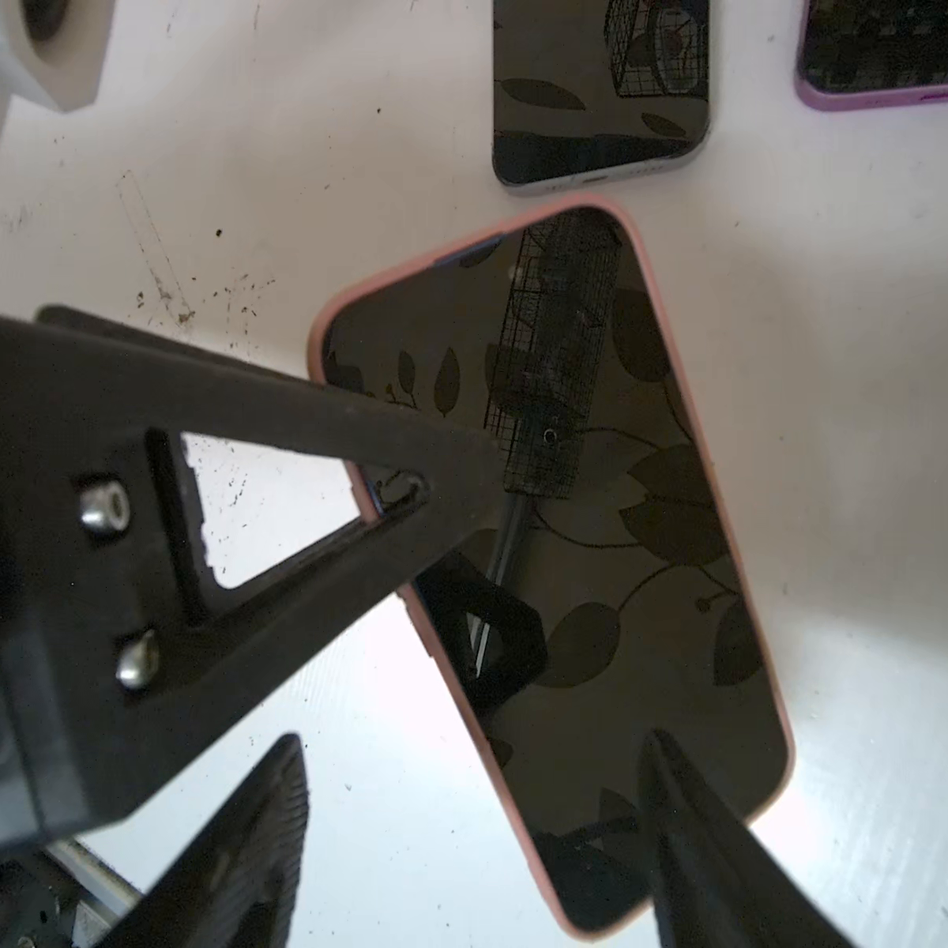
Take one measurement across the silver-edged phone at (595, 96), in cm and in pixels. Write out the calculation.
True span ≈ 7.1 cm
Edges: (493, 96), (709, 96)
Span in the image = 709 - 493 = 216 px
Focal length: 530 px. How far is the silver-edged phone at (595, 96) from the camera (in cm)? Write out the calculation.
Distance = focal length · true span / span in the image = 530 · 7.1 / 216 = 17.4 cm
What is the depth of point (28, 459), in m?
0.07
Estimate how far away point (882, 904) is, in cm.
15.0
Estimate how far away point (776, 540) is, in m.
0.16
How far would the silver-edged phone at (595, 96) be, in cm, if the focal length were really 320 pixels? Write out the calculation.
Distance = focal length · true span / span in the image = 320 · 7.1 / 216 = 10.5 cm
